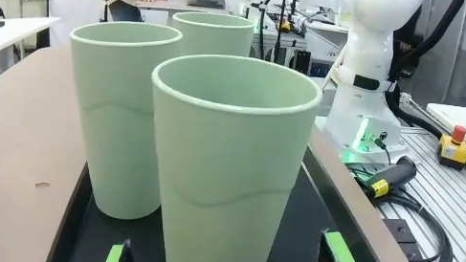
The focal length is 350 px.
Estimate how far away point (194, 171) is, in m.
0.156
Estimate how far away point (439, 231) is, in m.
0.524
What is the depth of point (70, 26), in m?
2.839
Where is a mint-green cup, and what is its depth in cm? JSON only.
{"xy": [235, 116], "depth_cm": 13.8}
